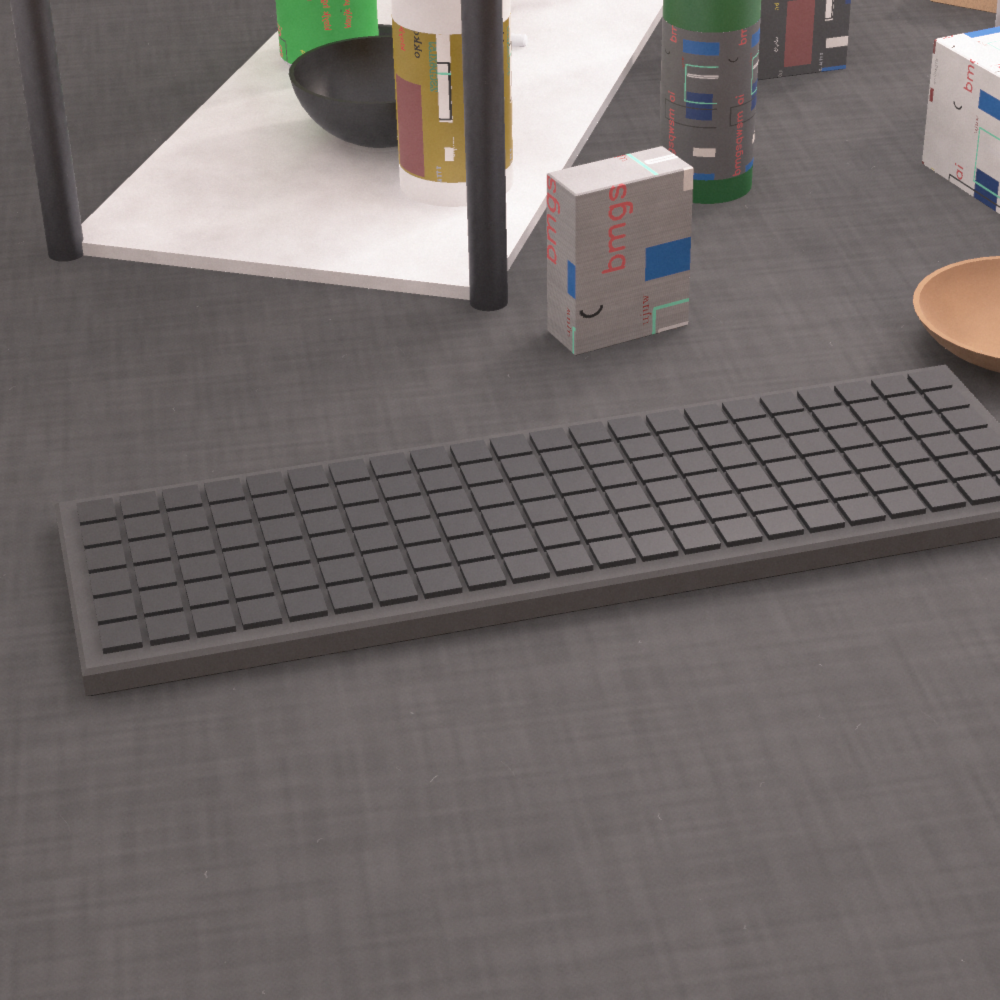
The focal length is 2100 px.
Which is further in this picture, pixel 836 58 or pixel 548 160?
pixel 836 58

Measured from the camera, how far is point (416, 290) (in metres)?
1.131

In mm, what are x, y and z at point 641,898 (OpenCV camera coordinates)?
(50, 141, 743)

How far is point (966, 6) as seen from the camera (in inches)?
58.13

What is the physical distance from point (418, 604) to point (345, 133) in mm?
467

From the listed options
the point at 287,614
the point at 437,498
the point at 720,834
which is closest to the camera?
the point at 720,834

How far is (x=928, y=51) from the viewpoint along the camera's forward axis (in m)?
1.411

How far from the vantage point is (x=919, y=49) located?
1414 millimetres

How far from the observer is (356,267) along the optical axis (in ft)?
3.747

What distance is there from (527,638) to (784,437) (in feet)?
0.591

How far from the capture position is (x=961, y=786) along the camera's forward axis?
2.592 feet

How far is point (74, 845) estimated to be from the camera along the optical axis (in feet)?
2.533

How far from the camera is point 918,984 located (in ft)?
2.319

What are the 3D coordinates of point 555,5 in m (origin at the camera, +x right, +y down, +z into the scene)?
(0.039, -0.347, 1.476)

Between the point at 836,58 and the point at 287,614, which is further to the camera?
the point at 836,58

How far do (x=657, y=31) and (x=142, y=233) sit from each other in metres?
0.446

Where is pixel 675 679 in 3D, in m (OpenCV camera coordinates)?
(0.071, 0.072, 0.848)

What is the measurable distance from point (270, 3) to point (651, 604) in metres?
0.775

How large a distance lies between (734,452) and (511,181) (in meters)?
0.326

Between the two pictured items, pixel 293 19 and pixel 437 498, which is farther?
pixel 293 19

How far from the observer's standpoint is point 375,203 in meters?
1.210

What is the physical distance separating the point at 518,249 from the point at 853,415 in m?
0.257

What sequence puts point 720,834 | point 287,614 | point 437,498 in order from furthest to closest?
point 437,498 > point 287,614 > point 720,834
